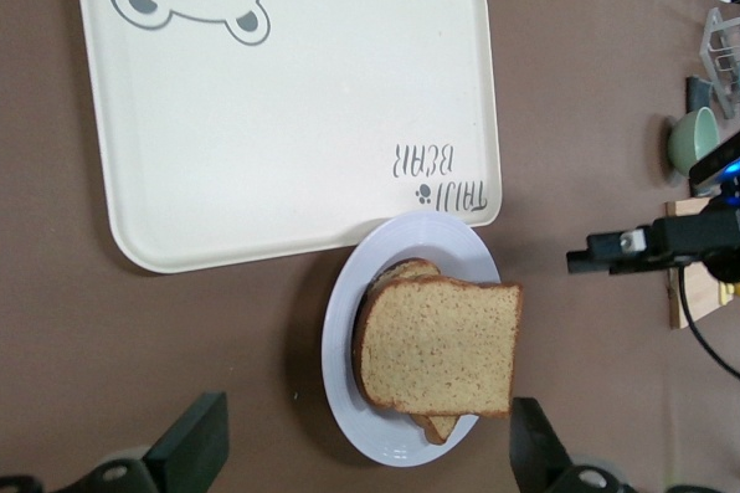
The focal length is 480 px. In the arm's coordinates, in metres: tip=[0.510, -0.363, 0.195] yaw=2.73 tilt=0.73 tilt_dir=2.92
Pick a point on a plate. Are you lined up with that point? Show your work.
Plate: pixel (386, 435)
Going straight down, the gripper lands at: (181, 348)
Error right in the image ≈ 0.155 m
Error up in the image ≈ -0.088 m
Image right, in the arm's axes = (cos(yaw), sin(yaw)) = (cos(2.73), sin(2.73)) = (-0.916, 0.400)
Image up, in the arm's axes = (-sin(yaw), cos(yaw)) = (-0.400, -0.916)
Move = error right * image right + error up * image up = 0.155 * (-0.916, 0.400) + (-0.088) * (-0.400, -0.916) = (-0.107, 0.143) m
Goal = tip + move = (0.510, -0.363) + (-0.107, 0.143) = (0.403, -0.220) m
Length of the move = sqrt((-0.107)^2 + 0.143^2) = 0.179 m
Lined up (within 0.02 m)? 0.179 >= 0.02, so no
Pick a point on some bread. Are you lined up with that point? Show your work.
Bread: pixel (436, 335)
Going straight down, the gripper lands at: (181, 348)
Error right in the image ≈ 0.177 m
Error up in the image ≈ -0.005 m (as if seen from straight overhead; perspective puts the point's pixel above the landing spot)
Image right, in the arm's axes = (cos(yaw), sin(yaw)) = (cos(2.73), sin(2.73)) = (-0.916, 0.400)
Image up, in the arm's axes = (-sin(yaw), cos(yaw)) = (-0.400, -0.916)
Move = error right * image right + error up * image up = 0.177 * (-0.916, 0.400) + (-0.005) * (-0.400, -0.916) = (-0.160, 0.075) m
Goal = tip + move = (0.510, -0.363) + (-0.160, 0.075) = (0.350, -0.288) m
Length of the move = sqrt((-0.160)^2 + 0.075^2) = 0.177 m
Lined up (within 0.02 m)? 0.177 >= 0.02, so no
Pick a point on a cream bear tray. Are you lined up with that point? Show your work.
Cream bear tray: pixel (292, 90)
Going straight down, the gripper lands at: (181, 348)
Error right in the image ≈ 0.080 m
Error up in the image ≈ 0.189 m
Image right, in the arm's axes = (cos(yaw), sin(yaw)) = (cos(2.73), sin(2.73)) = (-0.916, 0.400)
Image up, in the arm's axes = (-sin(yaw), cos(yaw)) = (-0.400, -0.916)
Move = error right * image right + error up * image up = 0.080 * (-0.916, 0.400) + 0.189 * (-0.400, -0.916) = (-0.149, -0.141) m
Goal = tip + move = (0.510, -0.363) + (-0.149, -0.141) = (0.361, -0.504) m
Length of the move = sqrt((-0.149)^2 + (-0.141)^2) = 0.205 m
Lined up (within 0.02 m)? 0.205 >= 0.02, so no
